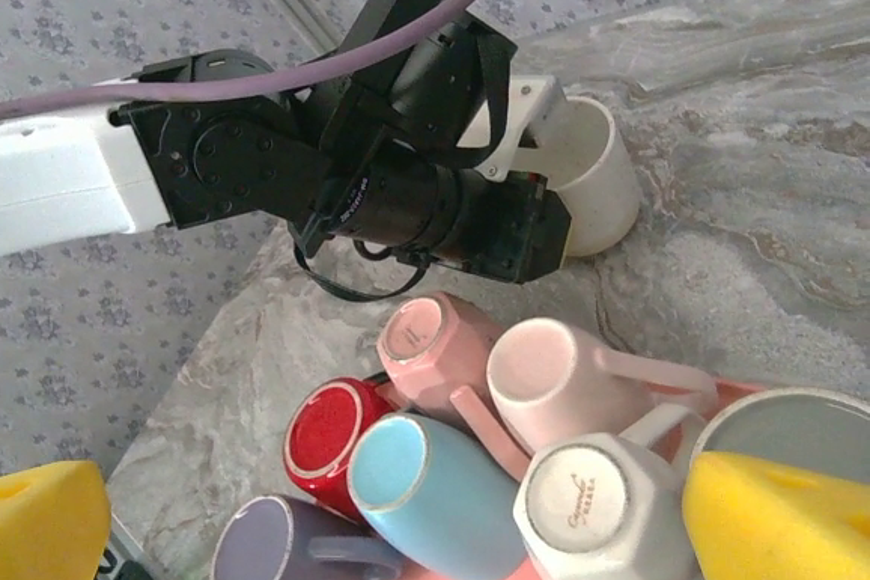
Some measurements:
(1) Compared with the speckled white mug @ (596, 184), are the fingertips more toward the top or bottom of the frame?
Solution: bottom
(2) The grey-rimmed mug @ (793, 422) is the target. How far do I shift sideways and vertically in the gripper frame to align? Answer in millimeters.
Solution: 146 mm to the right, then 71 mm down
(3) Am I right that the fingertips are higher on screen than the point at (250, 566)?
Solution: yes
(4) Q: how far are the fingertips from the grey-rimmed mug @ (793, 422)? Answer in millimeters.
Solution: roughly 189 mm
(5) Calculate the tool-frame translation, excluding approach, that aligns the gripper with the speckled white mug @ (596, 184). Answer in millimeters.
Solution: 141 mm to the right, then 50 mm down
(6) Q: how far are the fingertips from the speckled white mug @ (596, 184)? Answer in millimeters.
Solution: roughly 348 mm
